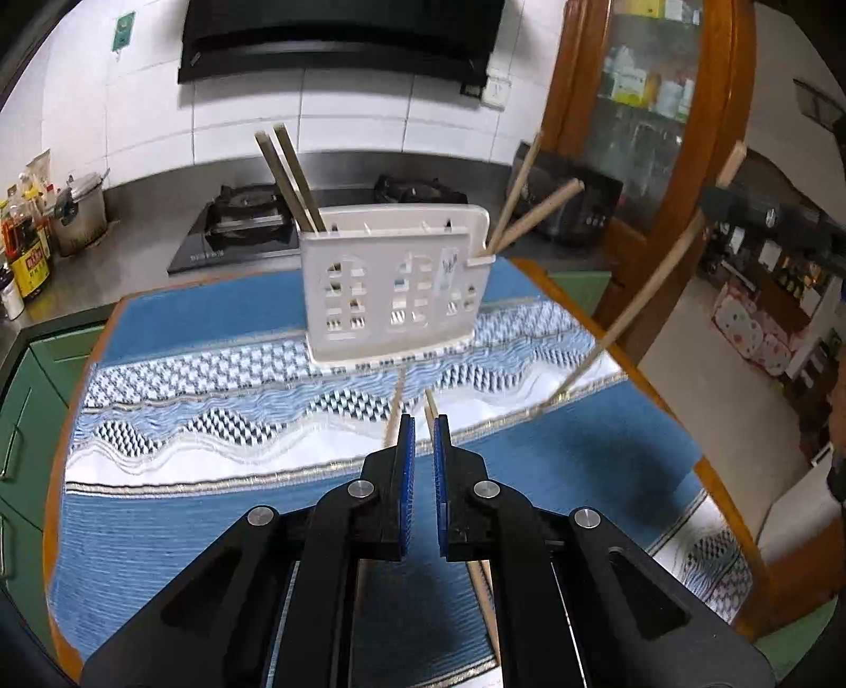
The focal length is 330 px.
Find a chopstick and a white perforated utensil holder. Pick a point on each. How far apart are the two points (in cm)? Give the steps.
Chopstick: pixel (280, 130), depth ≈ 15.0 cm
White perforated utensil holder: pixel (395, 282), depth ≈ 28.4 cm
Offset across the image ≈ 9.5 cm
Depth offset = 28.4 - 15.0 = 13.4 cm
Distance = √(offset across the image² + depth offset²) = √(9.5² + 13.4²) = 16.4 cm
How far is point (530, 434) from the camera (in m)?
0.293
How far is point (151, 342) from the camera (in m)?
0.299
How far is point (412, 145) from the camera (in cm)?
90.4
